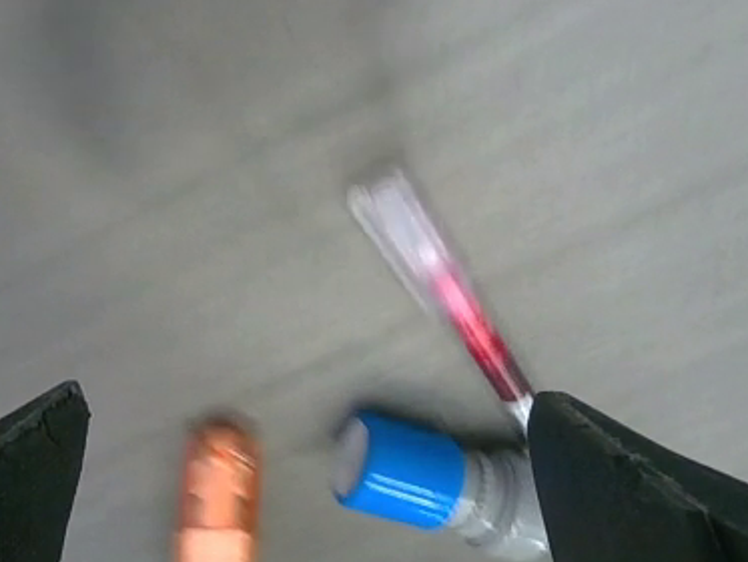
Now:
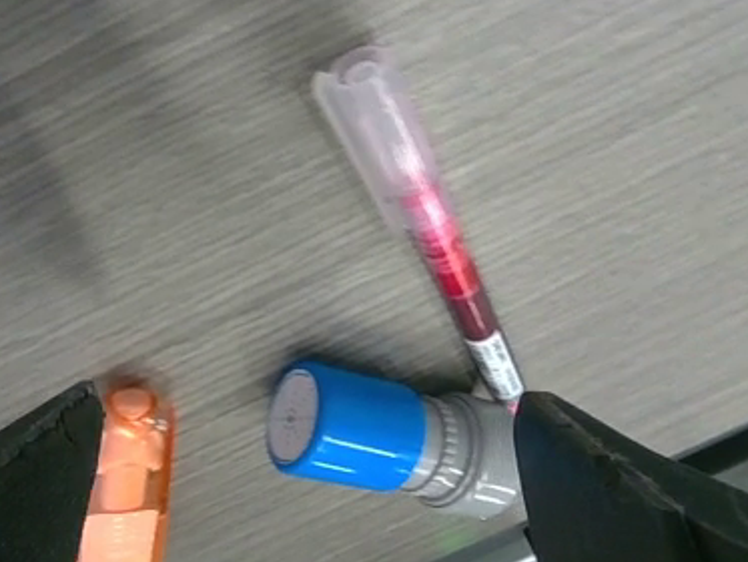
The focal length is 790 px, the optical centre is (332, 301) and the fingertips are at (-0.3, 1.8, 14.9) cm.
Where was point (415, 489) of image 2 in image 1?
[458, 527]
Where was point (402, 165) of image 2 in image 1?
[424, 258]
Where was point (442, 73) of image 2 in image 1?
[456, 186]
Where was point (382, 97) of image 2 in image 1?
[403, 207]
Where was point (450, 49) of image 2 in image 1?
[461, 167]
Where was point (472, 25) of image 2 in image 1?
[477, 148]
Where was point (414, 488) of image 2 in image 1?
[456, 527]
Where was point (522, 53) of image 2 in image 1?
[523, 168]
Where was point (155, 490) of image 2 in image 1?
[243, 514]
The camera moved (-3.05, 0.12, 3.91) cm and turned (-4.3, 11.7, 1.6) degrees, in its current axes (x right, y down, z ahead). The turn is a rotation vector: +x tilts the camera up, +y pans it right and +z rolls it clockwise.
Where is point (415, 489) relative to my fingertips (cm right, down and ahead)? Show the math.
In image 1: (458, 527)
Lens distortion: small
With the camera's turn undone = (458, 527) rotated by (4.3, -11.7, -1.6) degrees = (300, 460)
Parallax in x = 300 − 415 = -115 px
Pixels from centre = 300 − 332 = -32 px
Depth = (focal length × move right − pixels from centre × move ahead) / parallax = (790 × (-3.05) − (-32) × 3.91) / (-115) = (-2409.5 − (-125.12)) / (-115) = -2284.38 / (-115) = 19.9 cm
Right of the camera = (x − centre x) × depth / focal length = (415 − 332) × 19.9 / 790 = 2.1 cm
Down from the camera = (y − centre y) × depth / focal length = (489 − 301) × 19.9 / 790 = 4.7 cm
Offset = (right, down, depth) − fingertips = (2.1, 4.7, 19.9) − (-0.3, 1.8, 14.9) = (2.4, 2.9, 5.0) cm
Between the fingers? no
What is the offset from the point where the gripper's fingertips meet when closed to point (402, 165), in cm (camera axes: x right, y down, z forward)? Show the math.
In image 1: (424, 258)
Lens distortion: small
With the camera's turn undone = (424, 258) rotated by (4.3, -11.7, -1.6) degrees = (260, 198)
Parallax in x = 260 − 402 = -142 px
Pixels from centre = 260 − 332 = -72 px
Depth = (focal length × move right − pixels from centre × move ahead) / parallax = (790 × (-3.05) − (-72) × 3.91) / (-142) = (-2409.5 − (-281.52)) / (-142) = -2127.98 / (-142) = 15.0 cm
Right of the camera = (x − centre x) × depth / focal length = (402 − 332) × 15.0 / 790 = 1.3 cm
Down from the camera = (y − centre y) × depth / focal length = (165 − 301) × 15.0 / 790 = -2.6 cm
Offset = (right, down, depth) − fingertips = (1.3, -2.6, 15.0) − (-0.3, 1.8, 14.9) = (1.6, -4.4, 0.1) cm
Between the fingers? no
